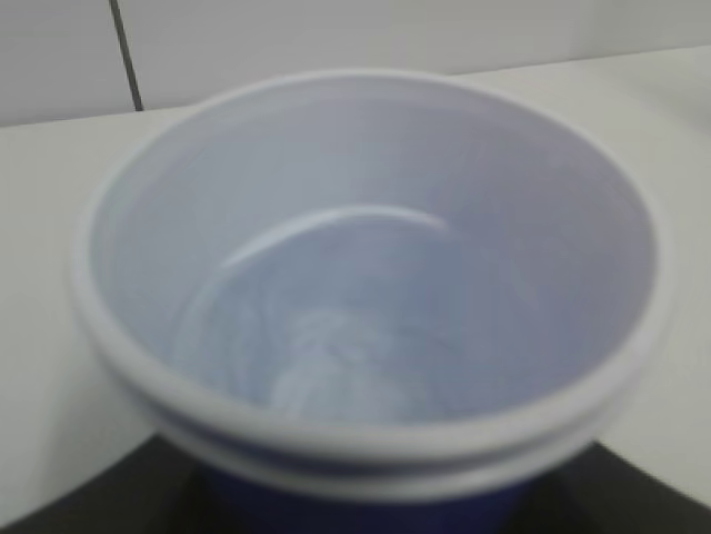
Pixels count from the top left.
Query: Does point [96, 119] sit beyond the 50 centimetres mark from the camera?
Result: Nope.
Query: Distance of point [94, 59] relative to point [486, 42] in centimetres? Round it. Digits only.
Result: 22
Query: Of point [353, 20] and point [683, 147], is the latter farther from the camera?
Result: Nope.
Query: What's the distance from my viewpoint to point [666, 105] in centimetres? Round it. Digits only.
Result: 30
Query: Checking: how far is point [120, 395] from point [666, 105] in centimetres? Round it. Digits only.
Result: 30
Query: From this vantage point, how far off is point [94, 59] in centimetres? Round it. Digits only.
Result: 27
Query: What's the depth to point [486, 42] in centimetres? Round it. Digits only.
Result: 34
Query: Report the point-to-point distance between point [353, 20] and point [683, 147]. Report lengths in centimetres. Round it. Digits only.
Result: 18
